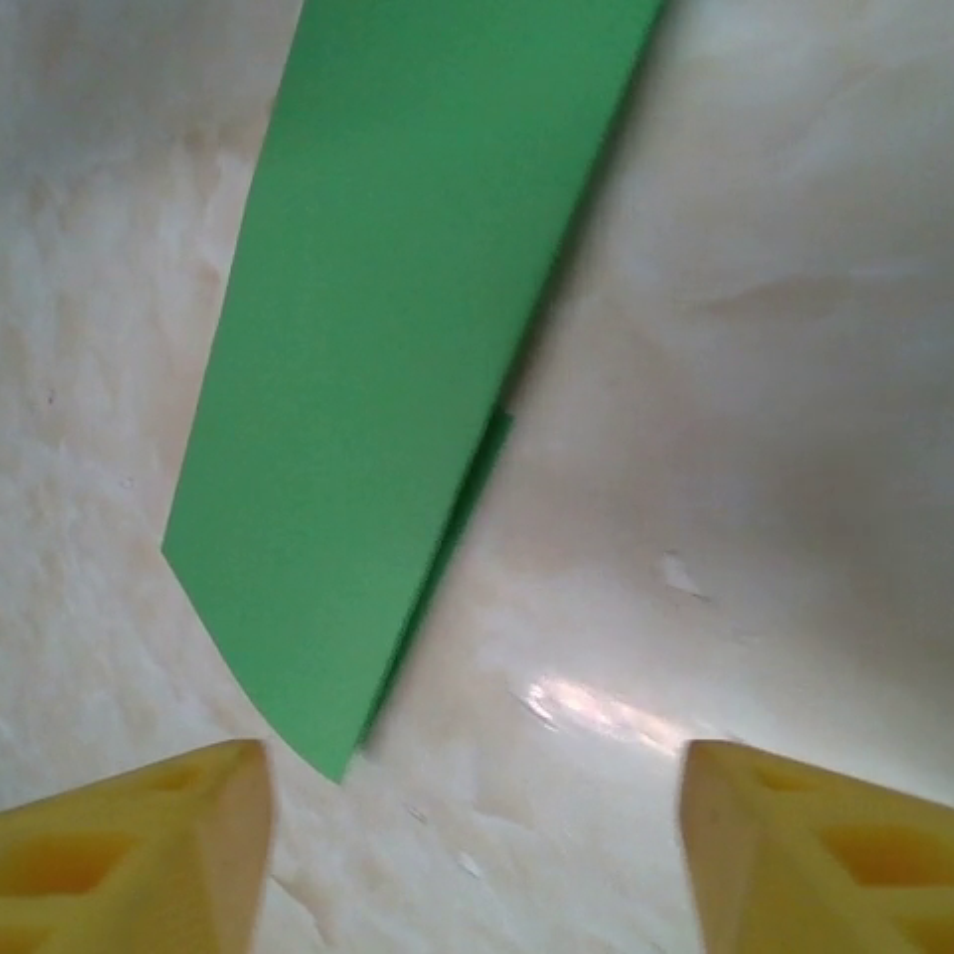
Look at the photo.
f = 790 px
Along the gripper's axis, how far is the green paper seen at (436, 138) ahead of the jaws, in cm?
roughly 10.4 cm
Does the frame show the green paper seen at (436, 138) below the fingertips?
no
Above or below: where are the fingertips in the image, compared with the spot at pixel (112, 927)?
above
